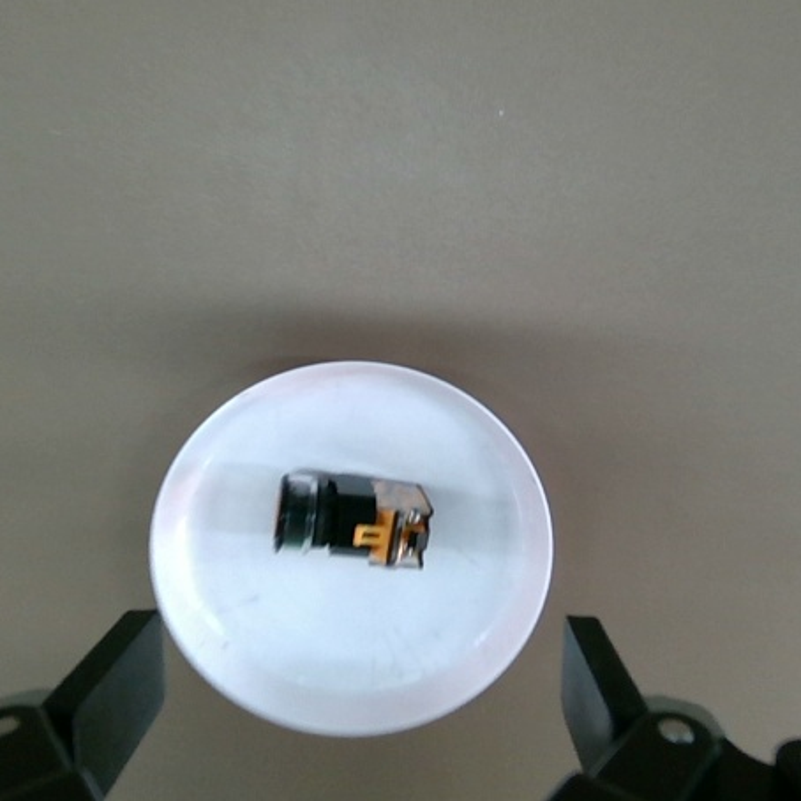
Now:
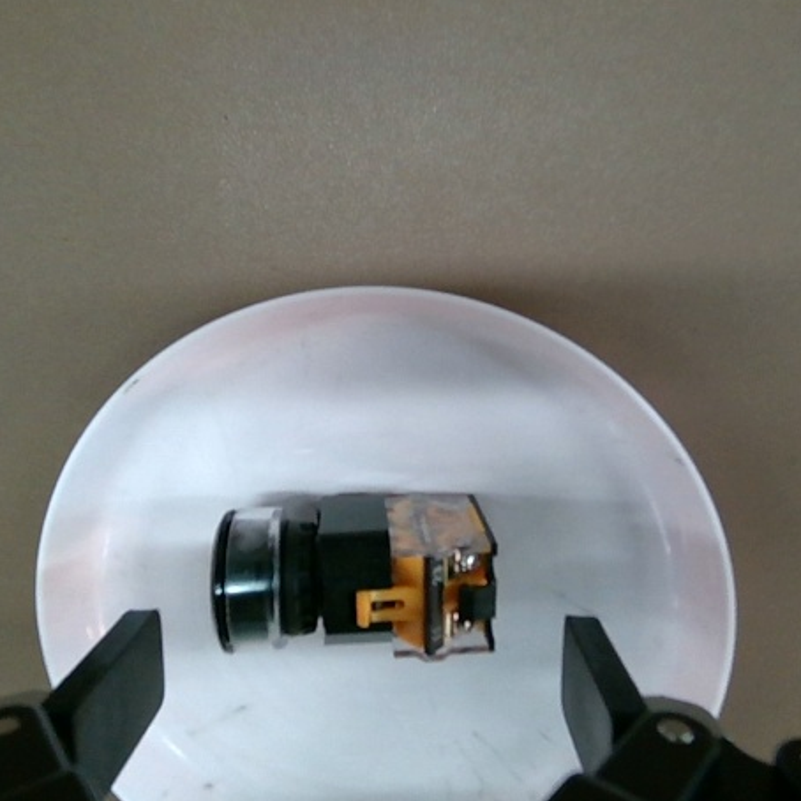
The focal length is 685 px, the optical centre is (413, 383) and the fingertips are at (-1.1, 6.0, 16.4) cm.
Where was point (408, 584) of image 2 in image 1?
[383, 525]
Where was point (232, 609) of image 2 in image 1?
[288, 527]
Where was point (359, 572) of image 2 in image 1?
[358, 515]
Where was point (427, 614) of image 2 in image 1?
[391, 543]
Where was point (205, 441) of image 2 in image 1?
[267, 432]
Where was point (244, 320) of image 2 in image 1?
[308, 370]
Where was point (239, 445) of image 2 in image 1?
[286, 437]
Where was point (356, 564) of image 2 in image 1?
[357, 511]
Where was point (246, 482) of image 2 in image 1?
[286, 458]
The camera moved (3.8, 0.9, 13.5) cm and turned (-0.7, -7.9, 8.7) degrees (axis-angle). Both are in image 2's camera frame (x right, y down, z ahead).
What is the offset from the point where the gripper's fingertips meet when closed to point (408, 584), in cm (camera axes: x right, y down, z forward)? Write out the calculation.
Same point in image 1: (383, 525)
Lens distortion: small
Corrected for the turn = (383, 525) rotated by (0.7, 7.9, -8.7) degrees = (499, 513)
Disparity in x = 499 - 408 = 91 px
Pixels from centre = 499 - 413 = 86 px
Depth = (focal length · move right - pixels from centre · move ahead) / disparity = (685 · 3.8 - 86 · 13.5) / 91 = (2603 - 1161) / 91 = 1442 / 91 = 15.8 cm
Right of the camera = (x - centre x) · depth / focal length = (408 - 413) · 15.8 / 685 = -0.1 cm
Down from the camera = (y - centre y) · depth / focal length = (584 - 383) · 15.8 / 685 = 4.6 cm
Offset = (right, down, depth) - fingertips = (-0.1, 4.6, 15.8) - (-1.1, 6.0, 16.4) = (1.0, -1.4, -0.6) cm
Between the fingers? maybe
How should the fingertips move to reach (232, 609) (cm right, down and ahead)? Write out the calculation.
Same point in image 1: (288, 527)
Lens distortion: small
Corrected for the turn = (288, 527) rotated by (0.7, 7.9, -8.7) degrees = (406, 526)
Disparity in x = 406 - 232 = 174 px
Pixels from centre = 406 - 413 = -7 px
Depth = (focal length · move right - pixels from centre · move ahead) / disparity = (685 · 3.8 - (-7) · 13.5) / 174 = (2603 - (-94.5)) / 174 = 2697.5 / 174 = 15.5 cm
Right of the camera = (x - centre x) · depth / focal length = (232 - 413) · 15.5 / 685 = -4.1 cm
Down from the camera = (y - centre y) · depth / focal length = (609 - 383) · 15.5 / 685 = 5.1 cm
Offset = (right, down, depth) - fingertips = (-4.1, 5.1, 15.5) - (-1.1, 6.0, 16.4) = (-3.0, -0.9, -0.9) cm
Between the fingers? maybe
